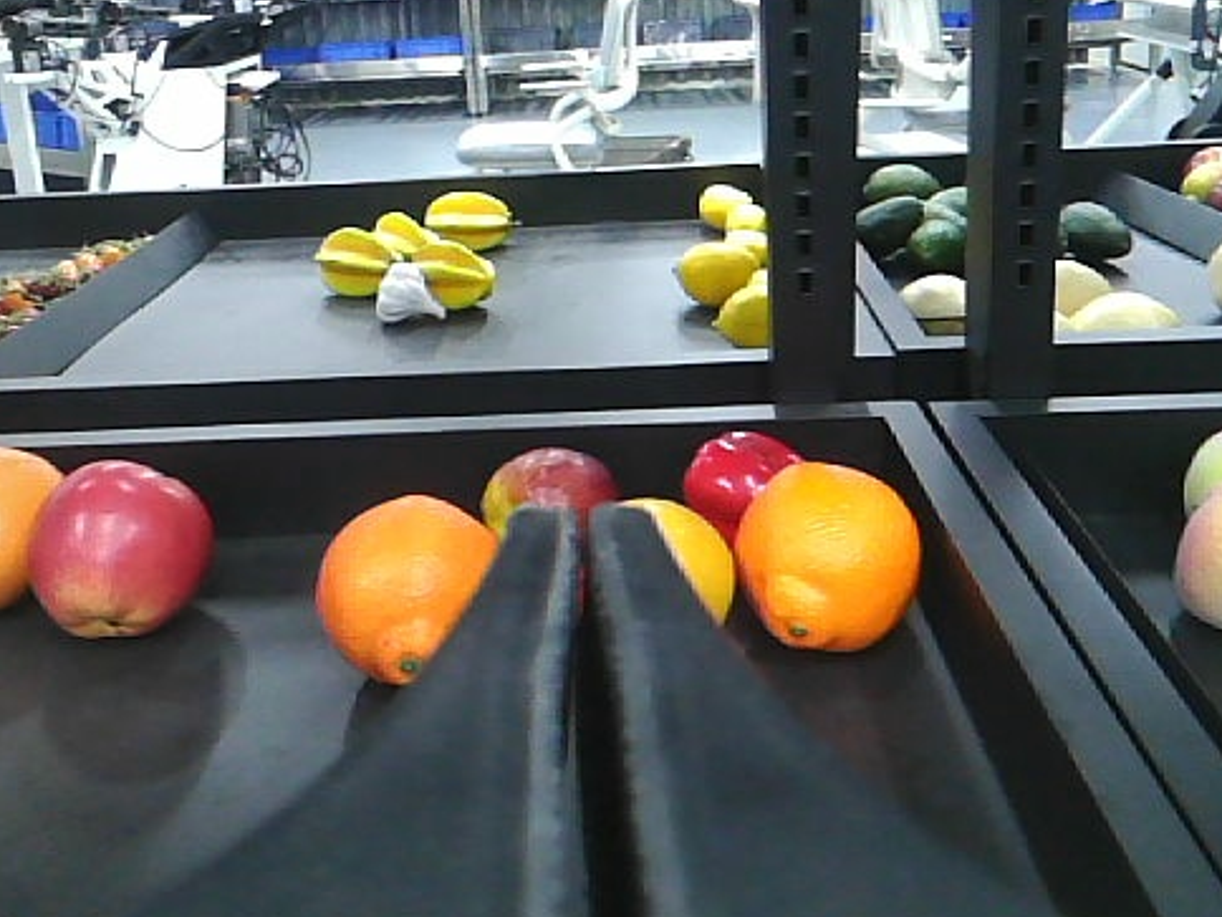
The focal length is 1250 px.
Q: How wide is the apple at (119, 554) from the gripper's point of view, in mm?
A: Probably around 92 millimetres.
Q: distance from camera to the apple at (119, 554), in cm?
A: 67.0 centimetres, roughly.
